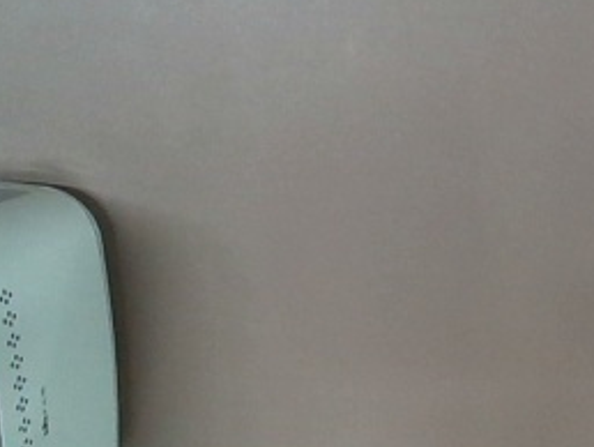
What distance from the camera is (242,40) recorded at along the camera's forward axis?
63.8cm

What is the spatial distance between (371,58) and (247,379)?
0.255m

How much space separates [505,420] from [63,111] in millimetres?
391

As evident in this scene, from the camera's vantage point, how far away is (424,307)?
2.119 feet

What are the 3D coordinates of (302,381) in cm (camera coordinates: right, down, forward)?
(0.7, 11.8, 67.8)

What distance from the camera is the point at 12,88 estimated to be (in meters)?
0.682

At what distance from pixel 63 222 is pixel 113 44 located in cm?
12.9

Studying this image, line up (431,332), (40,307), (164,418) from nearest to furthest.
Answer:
(40,307) < (431,332) < (164,418)

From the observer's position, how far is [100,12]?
0.657 m

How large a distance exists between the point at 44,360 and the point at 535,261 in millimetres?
330

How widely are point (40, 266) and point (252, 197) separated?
0.148m

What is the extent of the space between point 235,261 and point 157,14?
182 millimetres

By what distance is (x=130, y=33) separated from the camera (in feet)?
2.149

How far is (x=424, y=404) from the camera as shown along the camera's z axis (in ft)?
2.168

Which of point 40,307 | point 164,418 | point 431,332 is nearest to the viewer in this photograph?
point 40,307

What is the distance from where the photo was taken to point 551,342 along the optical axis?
0.630m

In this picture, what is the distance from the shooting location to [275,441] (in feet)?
2.273

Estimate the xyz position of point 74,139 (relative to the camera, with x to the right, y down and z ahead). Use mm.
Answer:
(-155, -60, 680)

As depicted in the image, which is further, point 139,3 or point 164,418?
point 164,418

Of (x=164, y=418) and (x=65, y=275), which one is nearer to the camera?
(x=65, y=275)

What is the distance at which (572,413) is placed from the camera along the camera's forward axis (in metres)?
0.637

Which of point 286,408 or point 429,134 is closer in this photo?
point 429,134

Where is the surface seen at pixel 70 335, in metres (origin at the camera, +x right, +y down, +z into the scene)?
(-0.146, 0.074, 0.631)
